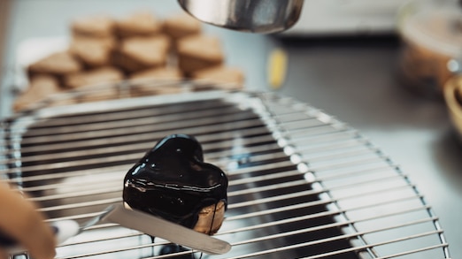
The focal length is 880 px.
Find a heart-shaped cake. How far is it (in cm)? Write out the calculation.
Pixel: (178, 185)
Edge pixels: (136, 163), (225, 209)
Apparent size = sqrt((225 - 136)^2 + (209 - 163)^2) = 100 px
Real size ≈ 6.5 cm
Depth = focal length * real size / apparent size = 880 * 6.5 / 100 = 57.2 cm
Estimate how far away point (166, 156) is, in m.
0.586
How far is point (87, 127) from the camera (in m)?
0.717
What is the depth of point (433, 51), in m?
0.836
